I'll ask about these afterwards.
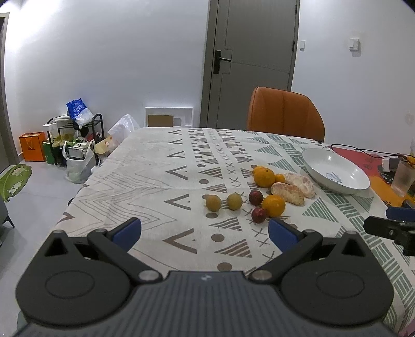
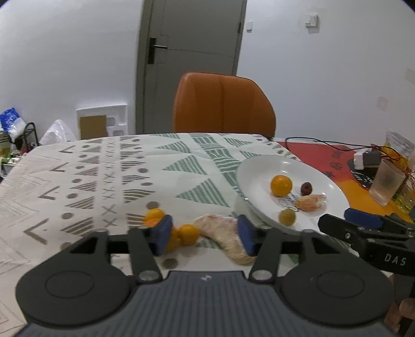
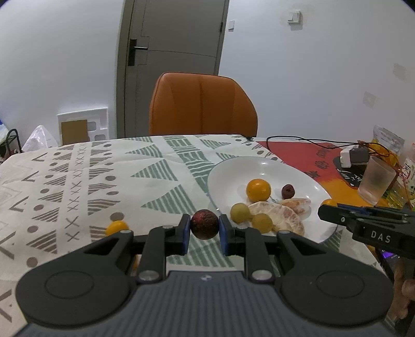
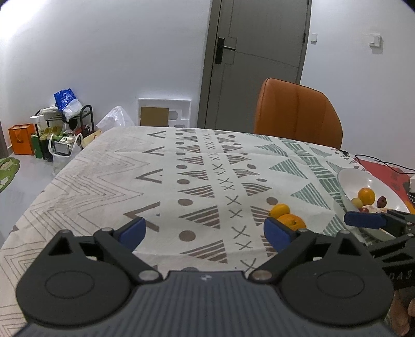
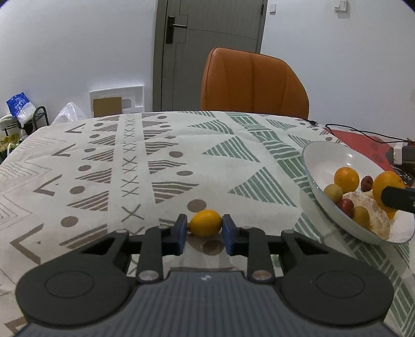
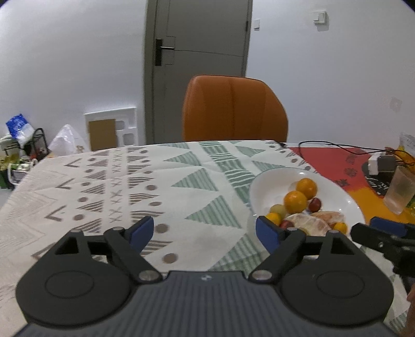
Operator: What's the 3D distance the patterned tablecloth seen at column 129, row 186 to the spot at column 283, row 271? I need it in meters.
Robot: 0.30
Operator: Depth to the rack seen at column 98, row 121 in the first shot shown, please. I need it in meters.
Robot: 1.64
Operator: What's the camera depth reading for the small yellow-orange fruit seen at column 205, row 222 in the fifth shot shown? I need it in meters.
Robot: 0.15
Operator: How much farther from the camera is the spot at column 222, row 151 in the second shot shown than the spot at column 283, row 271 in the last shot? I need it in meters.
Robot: 0.37
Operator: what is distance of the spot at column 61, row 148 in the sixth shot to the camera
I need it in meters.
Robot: 1.21
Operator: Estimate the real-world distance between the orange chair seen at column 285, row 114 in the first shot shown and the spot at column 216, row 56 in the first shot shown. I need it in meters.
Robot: 1.02
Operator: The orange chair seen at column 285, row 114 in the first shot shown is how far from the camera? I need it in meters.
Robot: 0.93
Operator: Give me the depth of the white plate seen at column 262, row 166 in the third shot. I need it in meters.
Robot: 0.35
